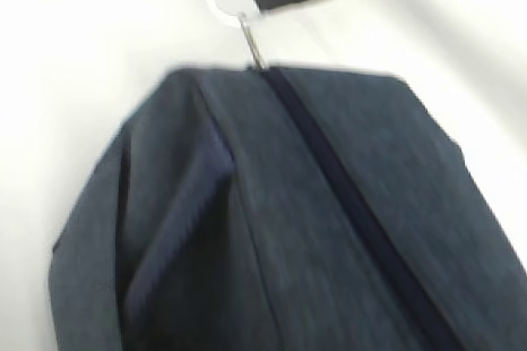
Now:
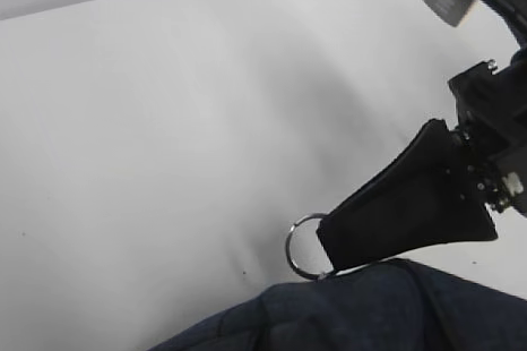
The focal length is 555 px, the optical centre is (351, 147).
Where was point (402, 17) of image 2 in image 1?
out of view
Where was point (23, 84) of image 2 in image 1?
out of view
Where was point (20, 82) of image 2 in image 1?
out of view
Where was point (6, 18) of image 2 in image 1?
out of view
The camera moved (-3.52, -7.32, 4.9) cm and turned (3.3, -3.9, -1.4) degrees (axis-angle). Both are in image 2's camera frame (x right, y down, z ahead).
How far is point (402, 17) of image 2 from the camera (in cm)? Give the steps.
Same point in image 1: out of view, so can't triangulate
Depth ≈ 52.9 cm
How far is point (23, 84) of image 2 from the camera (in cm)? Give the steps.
Same point in image 1: out of view, so can't triangulate
Depth ≈ 39.9 cm
